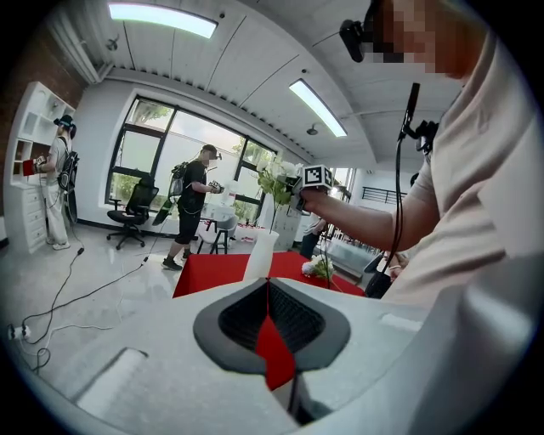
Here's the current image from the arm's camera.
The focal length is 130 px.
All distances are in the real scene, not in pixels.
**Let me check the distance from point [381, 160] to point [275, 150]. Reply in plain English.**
The estimated distance from point [275, 150] to point [381, 160] is 2.69 metres.

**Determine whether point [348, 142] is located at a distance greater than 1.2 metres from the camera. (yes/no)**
Yes

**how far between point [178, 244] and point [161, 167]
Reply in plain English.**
The 3D distance between point [178, 244] and point [161, 167] comes to 1.77 metres.

